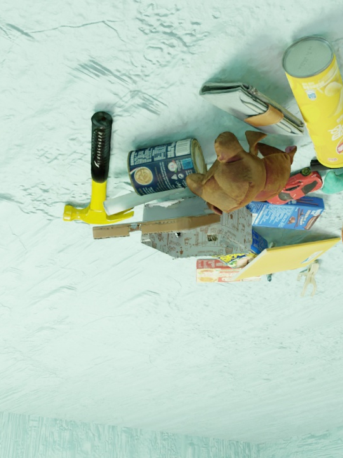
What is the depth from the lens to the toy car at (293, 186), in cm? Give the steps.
Edges: (267, 201), (321, 175)
True size across the view: about 10.6 cm
Size in pixels = sqrt((321 - 267)^2 + (201 - 175)^2) = 60 px
Focal length: about 580 px
Distance = focal length * true size / size in pixels = 580 * 10.6 / 60 = 102.5 cm
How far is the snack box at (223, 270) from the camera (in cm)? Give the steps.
Edges: (195, 277), (259, 277)
True size across the view: about 14.8 cm
Size in pixels = 259 - 195 = 64 px
Distance = focal length * true size / size in pixels = 580 * 14.8 / 64 = 134.1 cm
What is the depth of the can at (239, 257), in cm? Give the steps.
Edges: (225, 265), (262, 236)
True size across the view: about 9.7 cm
Size in pixels = sqrt((262 - 225)^2 + (265 - 236)^2) = 47 px
Distance = focal length * true size / size in pixels = 580 * 9.7 / 47 = 119.7 cm
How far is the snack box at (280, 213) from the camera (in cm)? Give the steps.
Edges: (253, 218), (323, 211)
True size across the view: about 13.5 cm
Size in pixels = sqrt((323 - 253)^2 + (218 - 211)^2) = 70 px
Distance = focal length * true size / size in pixels = 580 * 13.5 / 70 = 111.9 cm
